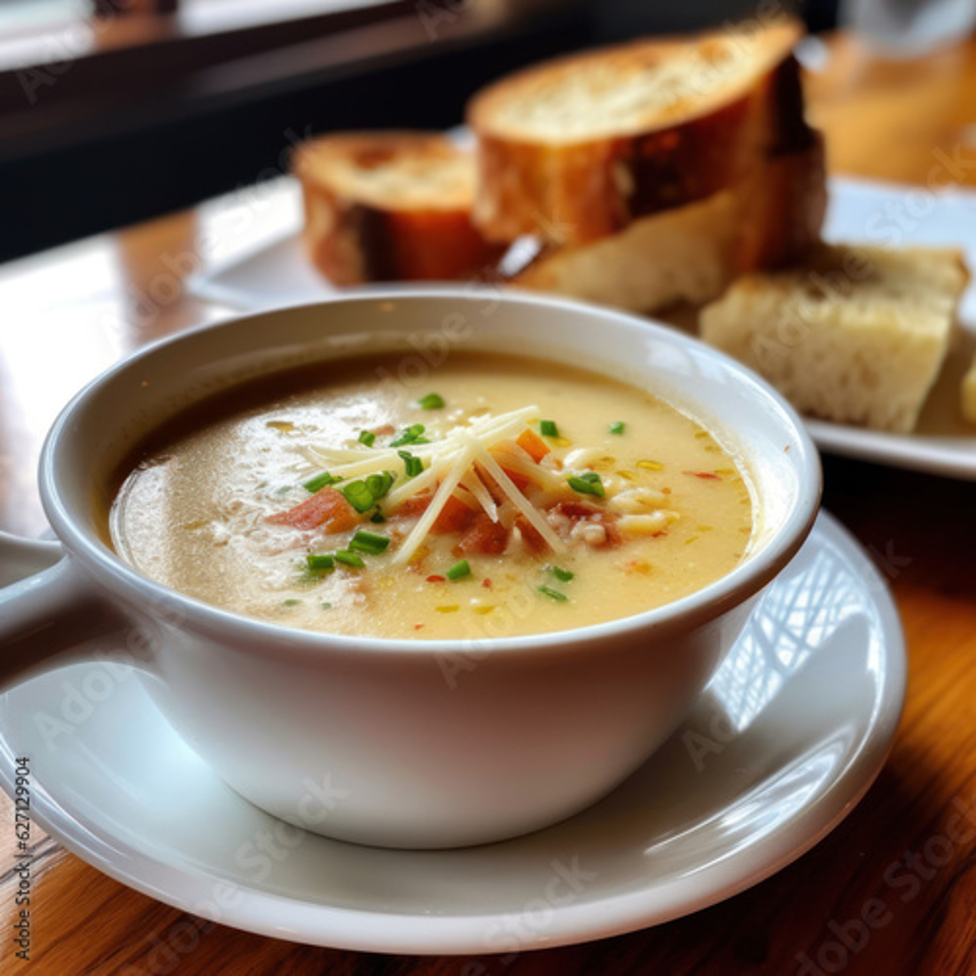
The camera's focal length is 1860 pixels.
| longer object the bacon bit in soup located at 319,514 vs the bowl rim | The bowl rim |
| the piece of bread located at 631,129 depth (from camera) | 48.5 centimetres |
